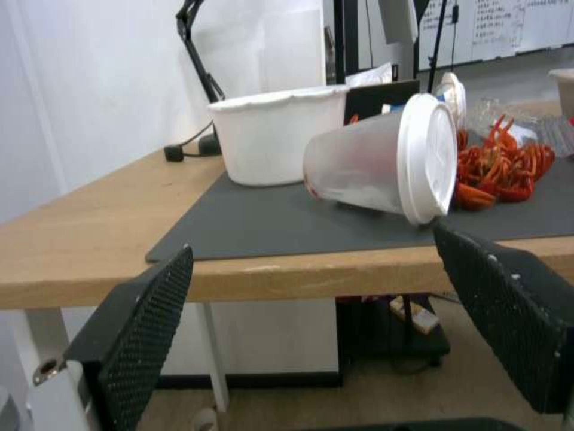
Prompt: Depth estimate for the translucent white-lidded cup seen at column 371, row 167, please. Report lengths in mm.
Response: approx. 265 mm

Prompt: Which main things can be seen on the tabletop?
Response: White tub, lidded cup, red crab-like objects, dark mat

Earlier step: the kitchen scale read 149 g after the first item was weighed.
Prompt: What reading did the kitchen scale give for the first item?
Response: 149 g

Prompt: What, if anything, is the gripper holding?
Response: Nothing

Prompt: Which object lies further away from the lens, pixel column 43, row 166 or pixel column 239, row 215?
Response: pixel column 43, row 166

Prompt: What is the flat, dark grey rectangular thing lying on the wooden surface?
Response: It is a mat.

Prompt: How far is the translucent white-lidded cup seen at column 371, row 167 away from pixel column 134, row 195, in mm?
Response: approx. 389 mm

